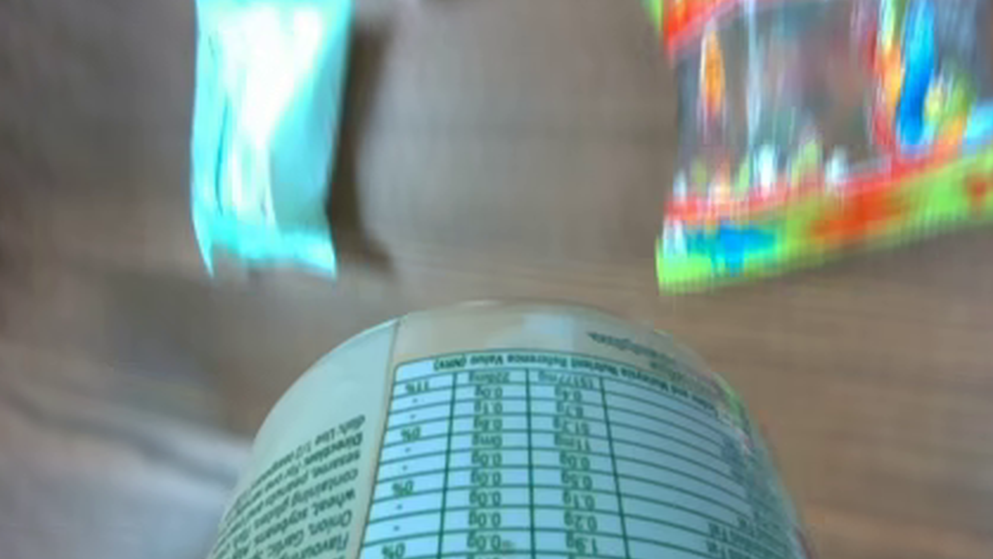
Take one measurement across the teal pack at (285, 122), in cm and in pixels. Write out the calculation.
Real size ≈ 6.2 cm
Edge pixels: (195, 121), (337, 124)
Size in pixels = √((337 - 195)² + (124 - 121)²) = 142 px
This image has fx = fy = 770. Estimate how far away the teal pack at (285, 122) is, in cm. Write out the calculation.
Depth = focal length · real size / size in pixels = 770 · 6.2 / 142 = 33.6 cm
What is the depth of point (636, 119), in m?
0.32
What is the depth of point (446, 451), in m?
0.07
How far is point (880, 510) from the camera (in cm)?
31.7
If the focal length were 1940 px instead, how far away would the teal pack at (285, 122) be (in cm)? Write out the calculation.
Depth = focal length · real size / size in pixels = 1940 · 6.2 / 142 = 84.7 cm
